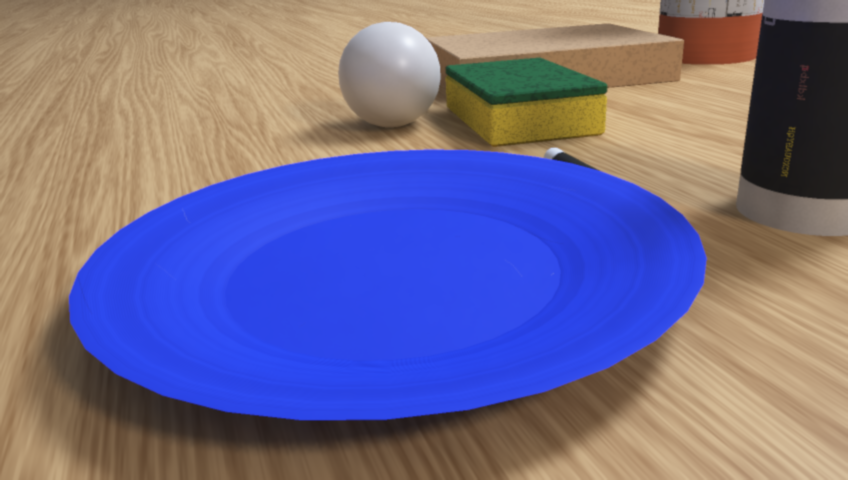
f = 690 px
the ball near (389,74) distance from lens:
41.6 cm
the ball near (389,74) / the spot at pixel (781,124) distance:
22.8 cm
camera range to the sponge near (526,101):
39.5 cm
